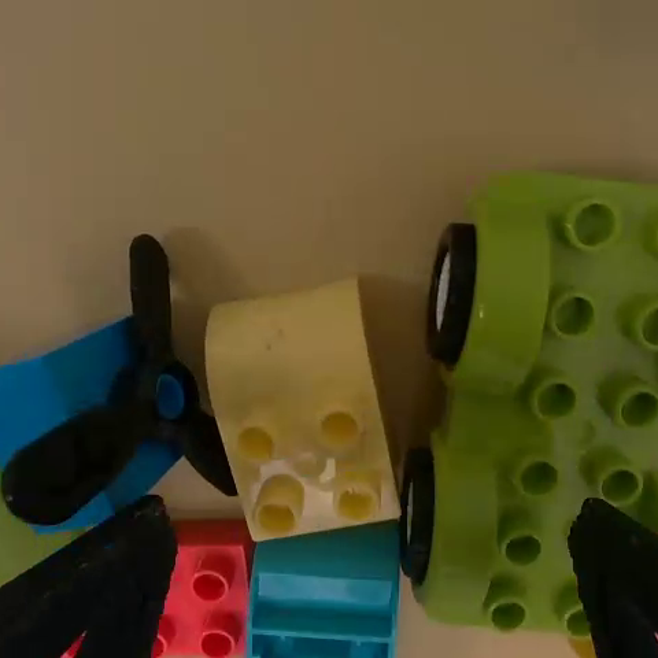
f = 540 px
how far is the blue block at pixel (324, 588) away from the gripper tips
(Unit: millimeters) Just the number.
30
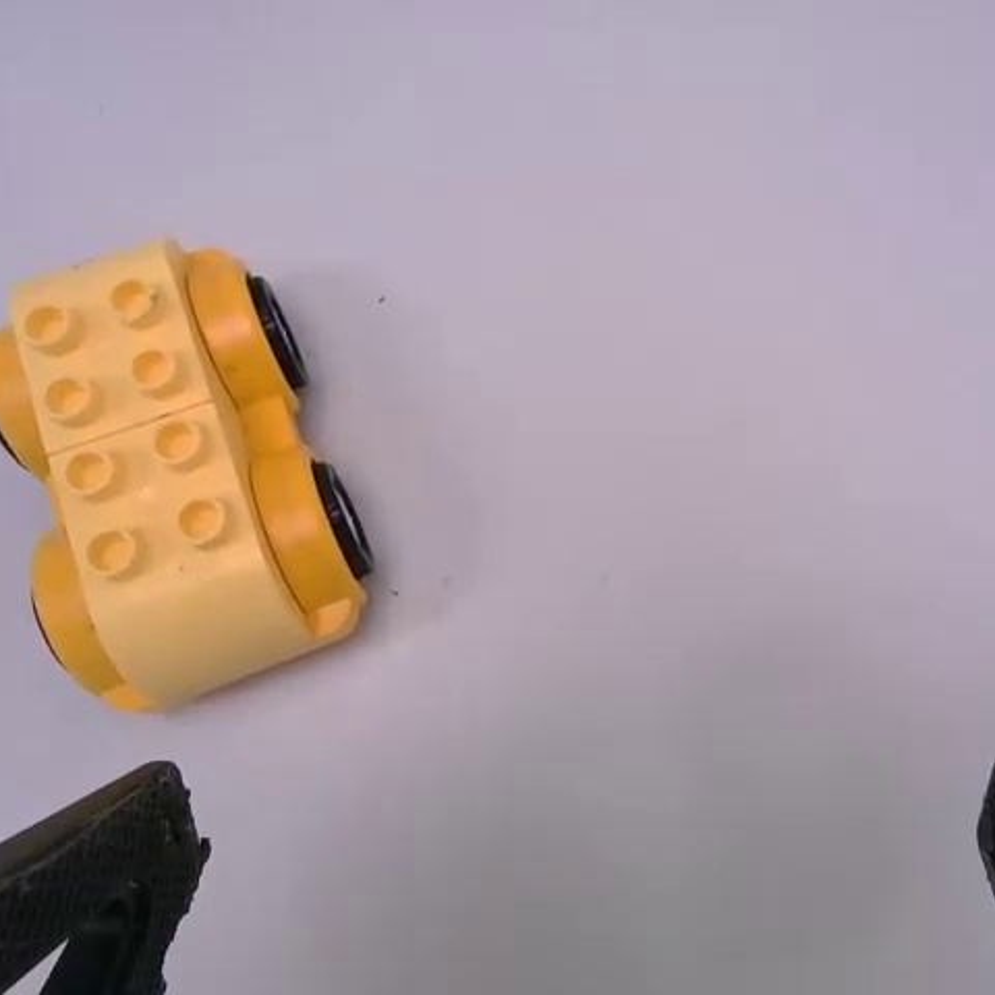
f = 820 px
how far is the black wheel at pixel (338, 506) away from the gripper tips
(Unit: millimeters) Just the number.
89
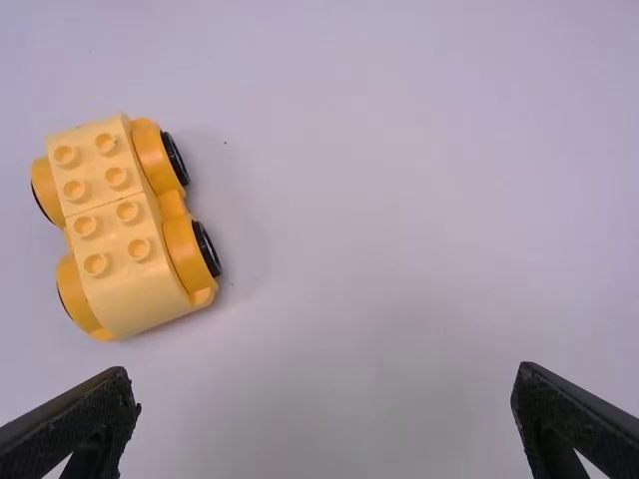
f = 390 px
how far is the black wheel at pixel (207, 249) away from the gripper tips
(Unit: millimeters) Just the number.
87
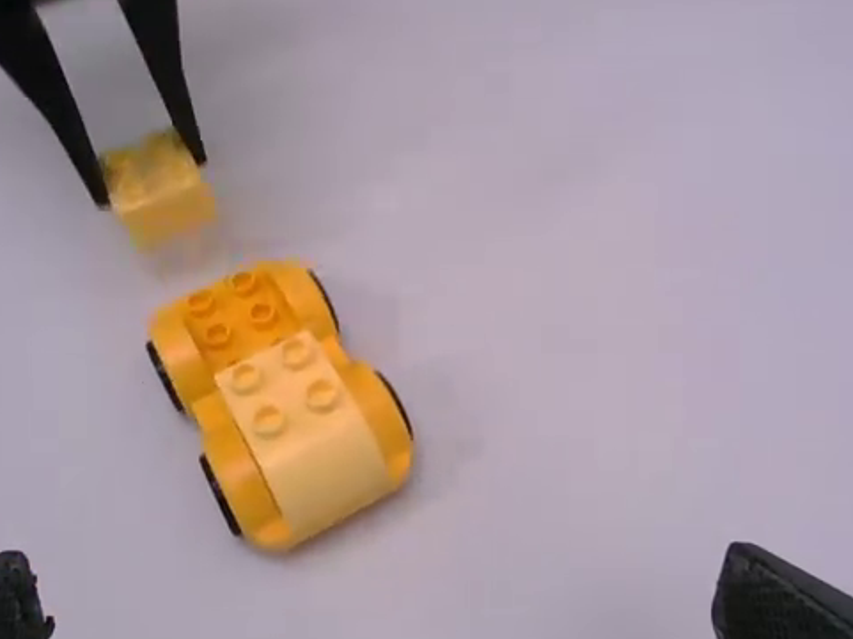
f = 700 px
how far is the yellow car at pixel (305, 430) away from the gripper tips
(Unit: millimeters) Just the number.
97
